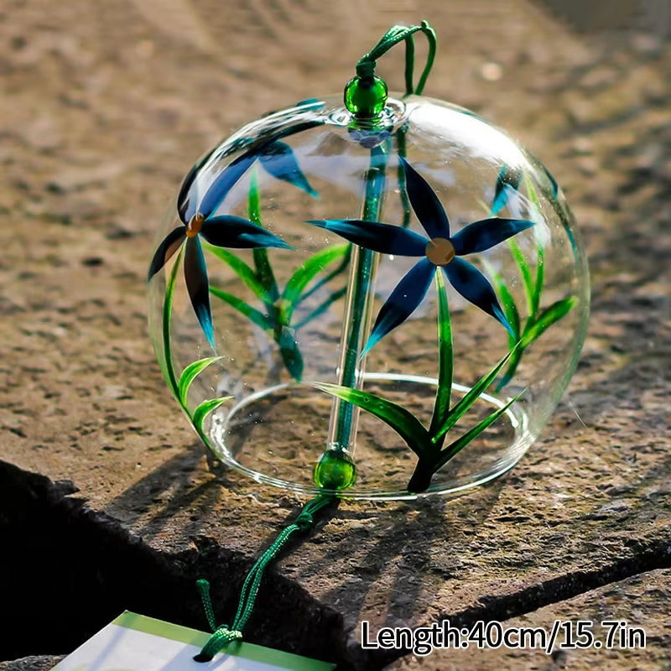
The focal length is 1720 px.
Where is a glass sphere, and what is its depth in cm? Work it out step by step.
Pixel: (370, 300)
Endpoints: (152, 300), (588, 297)
Span in pixels = √((588 - 152)² + (300 - 297)²) = 436 px
Real span ≈ 7.9 cm
Distance from the camera = focal length · real span / span in pixels = 1720 · 7.9 / 436 = 31.2 cm
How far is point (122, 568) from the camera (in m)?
0.306
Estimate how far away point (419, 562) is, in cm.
29.6
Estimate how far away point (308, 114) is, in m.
0.308
